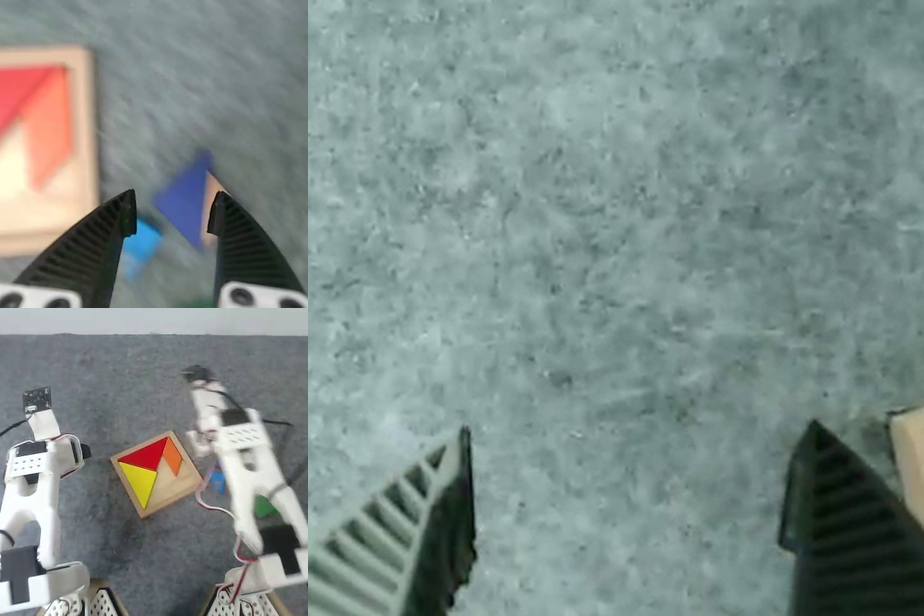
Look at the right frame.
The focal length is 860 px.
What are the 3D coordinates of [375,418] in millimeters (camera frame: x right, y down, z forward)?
(-43, 20, 152)

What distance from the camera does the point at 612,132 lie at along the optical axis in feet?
0.51

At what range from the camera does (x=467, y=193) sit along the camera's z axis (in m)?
0.15

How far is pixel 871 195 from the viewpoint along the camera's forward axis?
0.16 meters

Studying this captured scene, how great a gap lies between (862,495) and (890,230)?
0.07m

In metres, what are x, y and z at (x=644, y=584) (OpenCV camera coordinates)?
(0.005, 0.051, 0.159)

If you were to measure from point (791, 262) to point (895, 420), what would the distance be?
0.112 feet

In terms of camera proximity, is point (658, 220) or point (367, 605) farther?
point (658, 220)

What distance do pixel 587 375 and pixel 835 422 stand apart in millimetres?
47

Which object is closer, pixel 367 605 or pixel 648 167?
pixel 367 605

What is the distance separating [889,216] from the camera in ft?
0.54

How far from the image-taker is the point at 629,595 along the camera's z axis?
15.9 cm

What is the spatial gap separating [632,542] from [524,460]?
0.084ft

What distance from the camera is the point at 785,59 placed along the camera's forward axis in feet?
0.53

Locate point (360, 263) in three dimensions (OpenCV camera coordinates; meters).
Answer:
(-0.045, -0.008, 0.150)

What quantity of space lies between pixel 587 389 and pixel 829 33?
0.255 feet

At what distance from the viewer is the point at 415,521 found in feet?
0.35

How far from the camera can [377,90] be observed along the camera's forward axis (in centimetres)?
15.0

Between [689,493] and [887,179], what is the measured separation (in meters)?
0.07

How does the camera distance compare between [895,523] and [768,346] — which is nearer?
[895,523]

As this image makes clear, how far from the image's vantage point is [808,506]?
10.9 centimetres
